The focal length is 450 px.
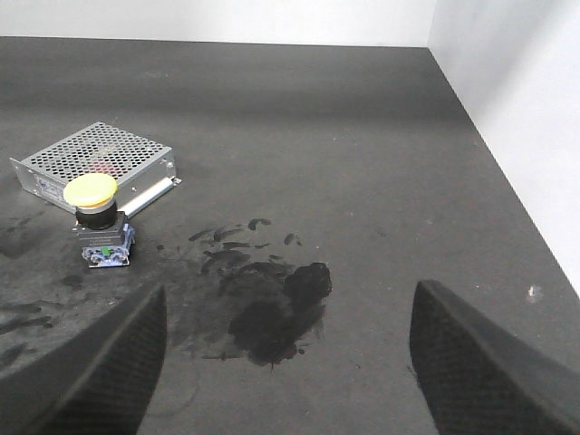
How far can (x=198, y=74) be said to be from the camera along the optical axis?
2.321 ft

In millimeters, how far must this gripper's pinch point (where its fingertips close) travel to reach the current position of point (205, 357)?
219

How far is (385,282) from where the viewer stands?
1.223ft

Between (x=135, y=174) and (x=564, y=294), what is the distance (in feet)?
1.264

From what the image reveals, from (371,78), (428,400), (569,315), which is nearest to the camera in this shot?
(428,400)

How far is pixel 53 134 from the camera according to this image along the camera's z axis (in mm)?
554

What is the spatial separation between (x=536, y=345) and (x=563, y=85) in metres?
0.227

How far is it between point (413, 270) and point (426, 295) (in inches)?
11.23

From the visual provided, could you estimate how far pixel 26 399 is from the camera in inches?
2.61

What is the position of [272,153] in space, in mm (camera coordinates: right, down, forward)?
(-20, -58, 528)

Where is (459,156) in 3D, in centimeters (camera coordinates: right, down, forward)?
(19.9, -5.4, 52.8)

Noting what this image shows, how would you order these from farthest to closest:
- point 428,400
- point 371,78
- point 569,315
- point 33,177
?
point 371,78 > point 33,177 > point 569,315 > point 428,400

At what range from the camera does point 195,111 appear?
612mm

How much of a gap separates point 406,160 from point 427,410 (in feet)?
0.974

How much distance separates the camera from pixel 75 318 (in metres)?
0.341

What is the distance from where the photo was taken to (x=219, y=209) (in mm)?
444

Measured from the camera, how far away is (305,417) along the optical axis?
0.933ft

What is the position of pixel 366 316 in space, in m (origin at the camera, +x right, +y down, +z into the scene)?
(0.059, 0.088, 0.345)

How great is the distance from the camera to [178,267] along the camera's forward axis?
382 millimetres

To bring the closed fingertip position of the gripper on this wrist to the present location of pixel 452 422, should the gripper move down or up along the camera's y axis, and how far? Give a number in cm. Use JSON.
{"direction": "down", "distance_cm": 1.7}

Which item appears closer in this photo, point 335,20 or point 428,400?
point 428,400

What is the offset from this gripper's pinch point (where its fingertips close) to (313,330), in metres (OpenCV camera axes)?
(0.018, 0.065, 0.214)

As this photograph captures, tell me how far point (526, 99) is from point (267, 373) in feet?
1.215

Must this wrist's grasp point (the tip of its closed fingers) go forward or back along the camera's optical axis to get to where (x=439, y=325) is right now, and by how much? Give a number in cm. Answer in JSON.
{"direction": "back", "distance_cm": 1.8}

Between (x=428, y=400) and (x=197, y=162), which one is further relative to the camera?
(x=197, y=162)

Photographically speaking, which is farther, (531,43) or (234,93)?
(234,93)

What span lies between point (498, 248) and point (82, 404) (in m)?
0.400
